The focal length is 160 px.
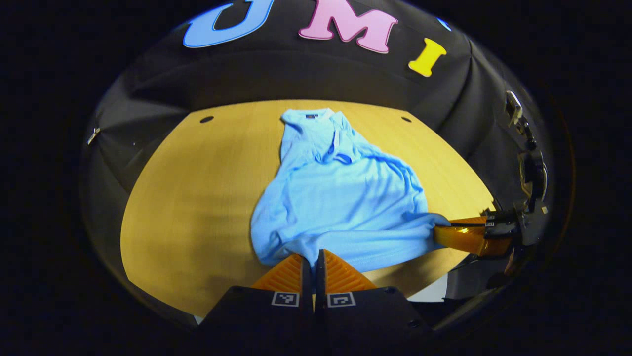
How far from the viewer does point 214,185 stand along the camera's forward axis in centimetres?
24.6

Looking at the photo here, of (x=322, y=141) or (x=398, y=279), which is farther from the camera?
(x=322, y=141)

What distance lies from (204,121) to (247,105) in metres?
0.181

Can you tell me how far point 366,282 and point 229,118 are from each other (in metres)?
0.564

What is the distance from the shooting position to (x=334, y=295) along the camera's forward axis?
6.4 cm

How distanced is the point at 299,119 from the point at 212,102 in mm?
397

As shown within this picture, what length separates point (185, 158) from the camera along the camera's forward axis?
290mm

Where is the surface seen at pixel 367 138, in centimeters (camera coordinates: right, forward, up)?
(14.5, 40.3, 13.3)

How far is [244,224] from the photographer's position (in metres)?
0.205

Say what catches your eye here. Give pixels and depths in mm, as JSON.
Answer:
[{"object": "worktop", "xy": [197, 198], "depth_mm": 223}, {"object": "shirt", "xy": [341, 198], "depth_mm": 246}]

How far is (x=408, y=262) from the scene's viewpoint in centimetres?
17.8

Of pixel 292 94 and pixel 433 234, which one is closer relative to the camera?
pixel 433 234

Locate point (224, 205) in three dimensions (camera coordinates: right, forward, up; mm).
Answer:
(-144, 221, -46)

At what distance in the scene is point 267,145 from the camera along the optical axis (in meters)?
0.338

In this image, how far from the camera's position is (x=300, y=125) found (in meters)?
0.373

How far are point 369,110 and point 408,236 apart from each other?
0.589 metres

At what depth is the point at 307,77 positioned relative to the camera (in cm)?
46.7

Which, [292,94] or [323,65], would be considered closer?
[323,65]
